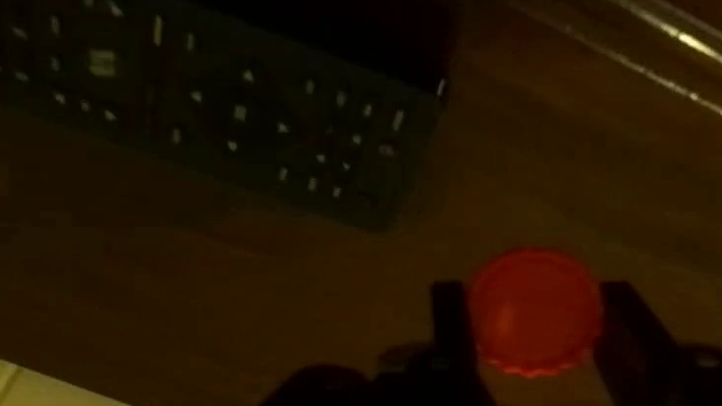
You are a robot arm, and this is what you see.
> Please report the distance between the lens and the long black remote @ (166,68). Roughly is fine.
193 millimeters
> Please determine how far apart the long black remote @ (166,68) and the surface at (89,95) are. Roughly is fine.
27 millimeters
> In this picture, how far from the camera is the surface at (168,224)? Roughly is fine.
270 millimeters
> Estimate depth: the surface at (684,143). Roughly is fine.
212 millimeters
